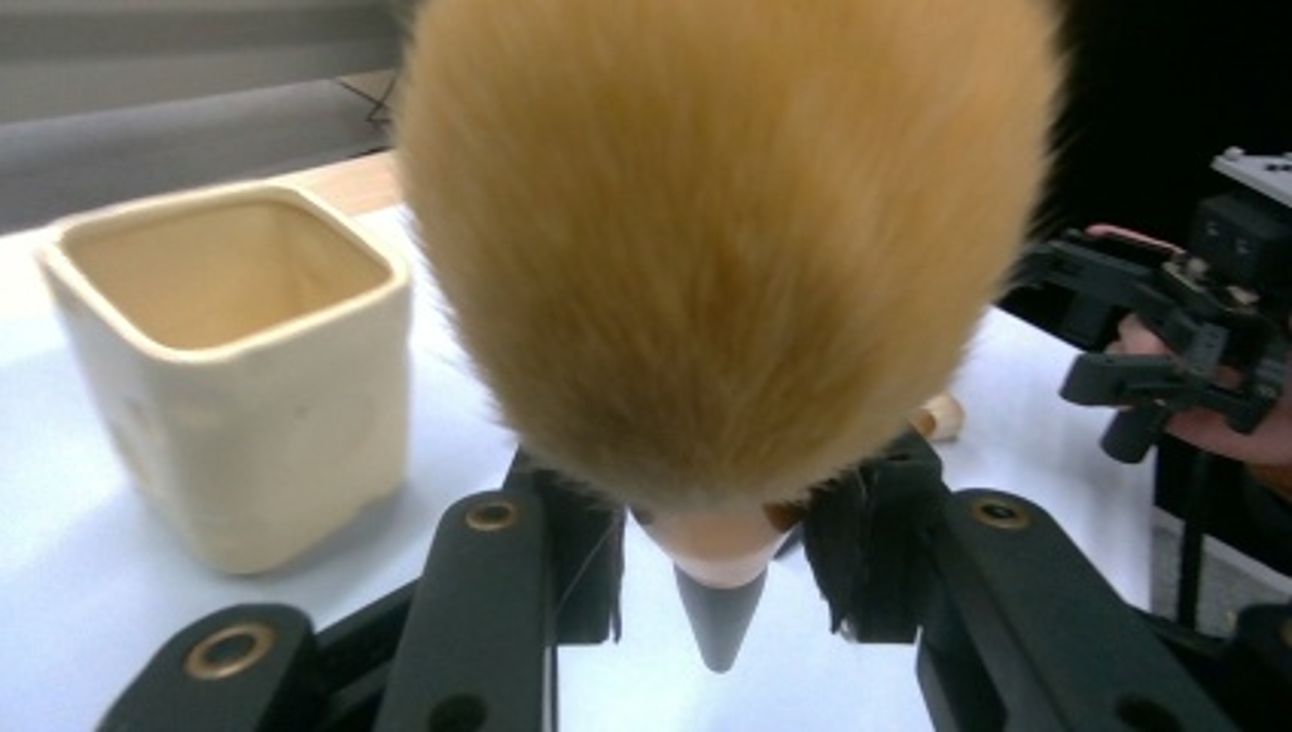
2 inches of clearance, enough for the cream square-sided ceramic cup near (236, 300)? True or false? false
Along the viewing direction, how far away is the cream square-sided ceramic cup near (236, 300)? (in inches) roughly 9.8 inches
